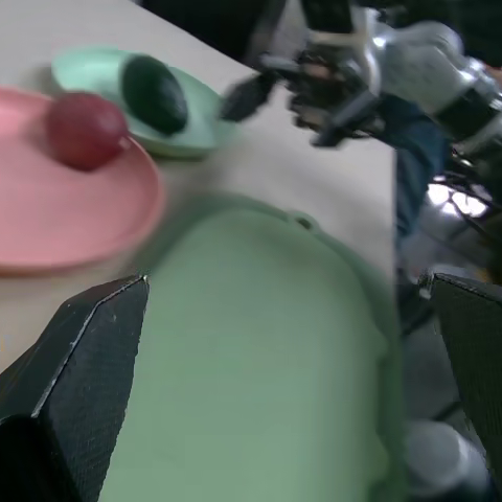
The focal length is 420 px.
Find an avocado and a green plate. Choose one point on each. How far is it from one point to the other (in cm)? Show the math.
Avocado: at (153, 94), depth: about 39.0 cm
Green plate: at (92, 68), depth: about 42.9 cm
Difference across the image: about 8.5 cm
Depth difference = 42.9 - 39.0 = 3.9 cm
Total distance = sqrt(difference across the image^2 + depth difference^2) = sqrt(8.5^2 + 3.9^2) = 9.4 cm
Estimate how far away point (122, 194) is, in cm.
31.0
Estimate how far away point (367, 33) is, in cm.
30.4
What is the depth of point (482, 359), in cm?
8.0
